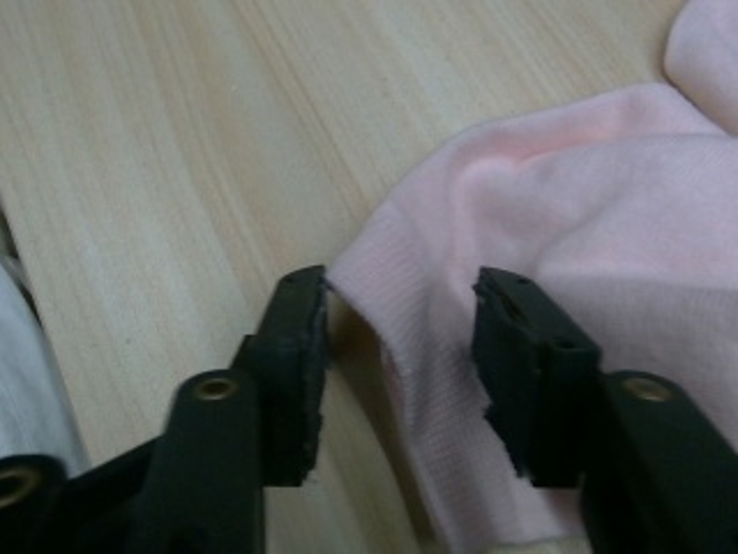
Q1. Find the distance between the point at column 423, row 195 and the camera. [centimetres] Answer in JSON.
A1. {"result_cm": 10.1}

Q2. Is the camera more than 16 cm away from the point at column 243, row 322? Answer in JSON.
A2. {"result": false}

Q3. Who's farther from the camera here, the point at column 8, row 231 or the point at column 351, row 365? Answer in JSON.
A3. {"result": "point at column 8, row 231"}

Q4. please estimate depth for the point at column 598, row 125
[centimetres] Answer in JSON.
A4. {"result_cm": 12.8}

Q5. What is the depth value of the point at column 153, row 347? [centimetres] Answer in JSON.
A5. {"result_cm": 11.0}

